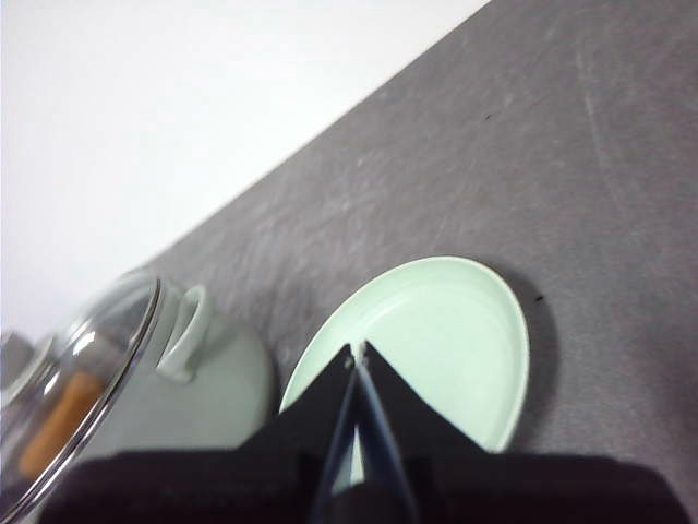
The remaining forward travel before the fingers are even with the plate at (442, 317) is 19.8 cm.
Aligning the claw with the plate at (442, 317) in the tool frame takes 6.1 cm right and 9.3 cm down.
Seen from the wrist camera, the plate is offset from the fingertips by 6.1 cm right.
